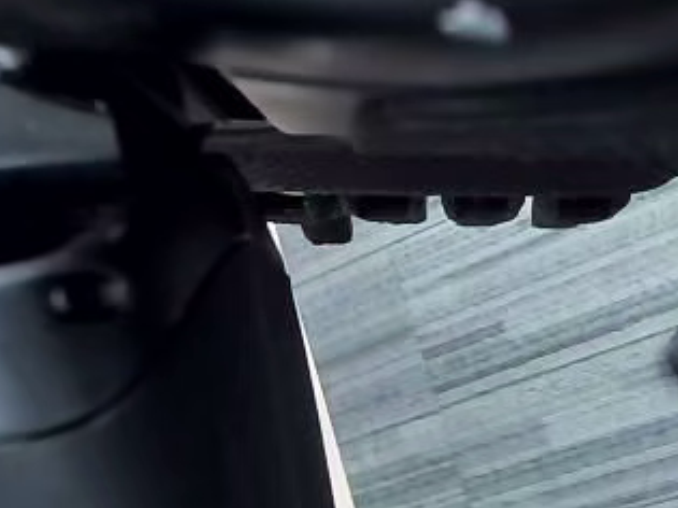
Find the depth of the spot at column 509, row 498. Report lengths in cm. 58.1 centimeters
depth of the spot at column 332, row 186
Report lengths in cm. 8.2 centimeters
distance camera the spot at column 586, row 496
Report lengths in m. 0.553 meters
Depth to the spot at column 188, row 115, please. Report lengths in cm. 5.9 centimeters
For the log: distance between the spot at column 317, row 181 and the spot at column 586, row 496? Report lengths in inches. 22.5 inches
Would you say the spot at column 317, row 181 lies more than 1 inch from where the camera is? Yes
